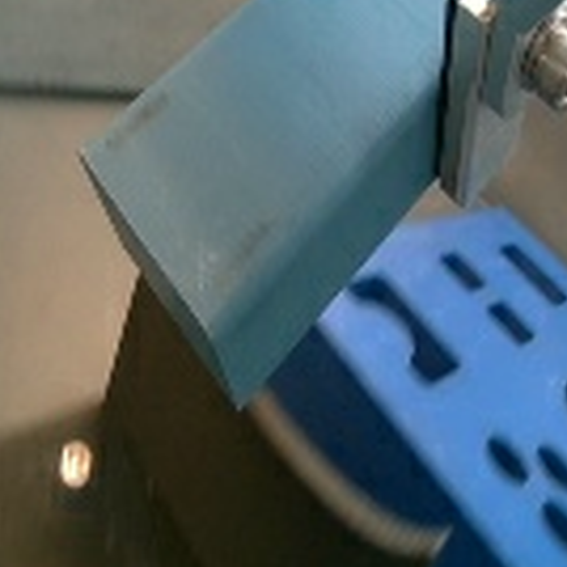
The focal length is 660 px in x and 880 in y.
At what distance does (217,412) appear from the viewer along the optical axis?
209 mm

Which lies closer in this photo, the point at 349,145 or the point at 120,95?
the point at 349,145

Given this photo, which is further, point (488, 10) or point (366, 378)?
point (366, 378)

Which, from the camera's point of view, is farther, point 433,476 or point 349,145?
point 433,476

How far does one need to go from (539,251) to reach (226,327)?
358mm

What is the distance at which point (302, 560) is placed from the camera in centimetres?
19.1

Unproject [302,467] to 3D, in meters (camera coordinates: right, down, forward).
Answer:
(0.006, 0.038, 0.189)

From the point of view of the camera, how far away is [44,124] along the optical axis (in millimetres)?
367

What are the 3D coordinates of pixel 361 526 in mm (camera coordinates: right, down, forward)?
(21, 48, 177)

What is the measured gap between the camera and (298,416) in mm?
269

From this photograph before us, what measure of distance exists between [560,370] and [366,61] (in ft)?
0.793

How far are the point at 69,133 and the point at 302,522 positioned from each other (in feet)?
0.802

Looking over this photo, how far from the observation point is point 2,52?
1.199 ft

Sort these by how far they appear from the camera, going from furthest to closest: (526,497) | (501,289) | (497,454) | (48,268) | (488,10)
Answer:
(501,289)
(48,268)
(497,454)
(526,497)
(488,10)

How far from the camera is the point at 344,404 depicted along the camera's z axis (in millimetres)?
251

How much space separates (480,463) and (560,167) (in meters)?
0.369

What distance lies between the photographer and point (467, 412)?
0.257 meters

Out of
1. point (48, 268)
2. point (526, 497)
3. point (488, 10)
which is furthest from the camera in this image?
point (48, 268)

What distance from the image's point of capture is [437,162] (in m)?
0.128

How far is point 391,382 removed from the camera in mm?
249

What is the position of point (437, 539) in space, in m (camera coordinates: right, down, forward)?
(0.039, 0.048, 0.166)

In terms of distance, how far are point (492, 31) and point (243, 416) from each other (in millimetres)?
124
